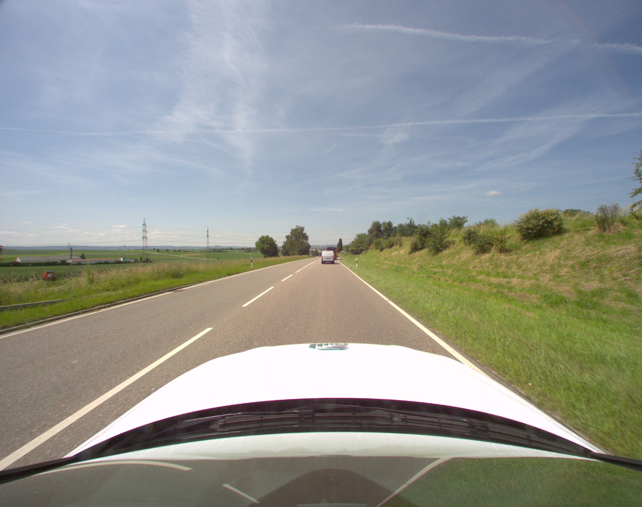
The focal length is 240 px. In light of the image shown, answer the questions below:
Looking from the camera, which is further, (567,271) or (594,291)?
(567,271)

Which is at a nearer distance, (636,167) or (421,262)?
(636,167)

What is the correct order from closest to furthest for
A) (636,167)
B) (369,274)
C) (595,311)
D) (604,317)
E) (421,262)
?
(604,317)
(595,311)
(636,167)
(369,274)
(421,262)

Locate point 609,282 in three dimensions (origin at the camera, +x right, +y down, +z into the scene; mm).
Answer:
(7616, 793, 6446)

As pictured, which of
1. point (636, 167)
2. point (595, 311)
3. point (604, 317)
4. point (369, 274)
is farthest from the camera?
point (369, 274)

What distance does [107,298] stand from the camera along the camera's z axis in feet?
24.6

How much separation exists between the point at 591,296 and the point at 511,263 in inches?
174

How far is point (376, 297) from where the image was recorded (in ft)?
26.4

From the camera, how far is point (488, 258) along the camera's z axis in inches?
480

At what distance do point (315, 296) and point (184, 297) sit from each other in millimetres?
4574

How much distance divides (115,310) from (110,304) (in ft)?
3.38

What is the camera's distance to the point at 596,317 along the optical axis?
17.1 ft

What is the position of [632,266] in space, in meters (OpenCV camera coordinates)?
(8.20, 0.38, 6.42)

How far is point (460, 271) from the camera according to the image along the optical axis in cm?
1274

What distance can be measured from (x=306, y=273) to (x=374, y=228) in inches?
2550

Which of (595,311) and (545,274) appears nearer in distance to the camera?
(595,311)

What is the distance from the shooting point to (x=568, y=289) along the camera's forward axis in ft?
22.8

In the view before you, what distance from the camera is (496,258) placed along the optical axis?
11.6 metres

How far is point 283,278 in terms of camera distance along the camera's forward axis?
46.2ft

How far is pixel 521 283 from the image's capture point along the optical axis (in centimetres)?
855

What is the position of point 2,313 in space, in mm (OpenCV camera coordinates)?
(-7196, 1358, 5349)

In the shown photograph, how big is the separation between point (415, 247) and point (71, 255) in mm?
29116

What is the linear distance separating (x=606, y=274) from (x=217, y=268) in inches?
832
